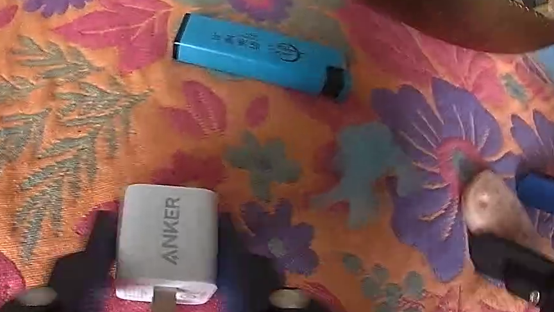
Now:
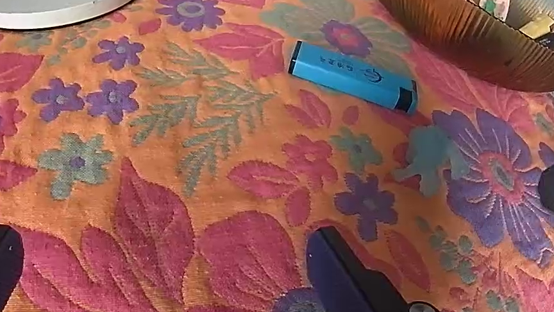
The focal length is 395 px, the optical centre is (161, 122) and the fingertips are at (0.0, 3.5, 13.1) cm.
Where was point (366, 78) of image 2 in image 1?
[278, 58]
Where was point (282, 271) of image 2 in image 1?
out of view
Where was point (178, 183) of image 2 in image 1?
[13, 245]
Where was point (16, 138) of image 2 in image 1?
out of view
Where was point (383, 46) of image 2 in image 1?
[307, 3]
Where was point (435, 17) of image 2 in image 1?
out of view
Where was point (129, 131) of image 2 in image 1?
out of view
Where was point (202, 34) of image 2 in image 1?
[65, 18]
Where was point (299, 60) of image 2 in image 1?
[184, 42]
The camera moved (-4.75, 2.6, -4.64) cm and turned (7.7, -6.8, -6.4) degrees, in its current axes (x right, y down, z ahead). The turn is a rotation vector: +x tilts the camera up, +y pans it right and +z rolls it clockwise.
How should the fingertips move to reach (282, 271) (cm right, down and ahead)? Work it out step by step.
In image 1: out of view, so can't triangulate
Depth by eye ≈ 13.7 cm
Right of the camera ≈ 4.6 cm
Down from the camera ≈ 5.7 cm
From the fingertips = (right, down, depth) − fingertips = (4.6, 5.7, 13.7) − (0.0, 3.5, 13.1) = (4.6, 2.2, 0.6) cm
Is that point where the fingertips would close? no
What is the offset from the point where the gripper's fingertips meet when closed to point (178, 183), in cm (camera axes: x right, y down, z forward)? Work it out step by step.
In image 1: (13, 245)
Lens distortion: too large to triangulate
Depth by eye ≈ 16.6 cm
Right of the camera = (x − centre x) × depth ÷ focal length = (178 − 161) × 16.6 ÷ 395 = 0.7 cm
Down from the camera = (y − centre y) × depth ÷ focal length = (183 − 122) × 16.6 ÷ 395 = 2.6 cm
From the fingertips = (right, down, depth) − fingertips = (0.7, 2.6, 16.6) − (0.0, 3.5, 13.1) = (0.7, -0.9, 3.5) cm
Is that point where the fingertips would close? no
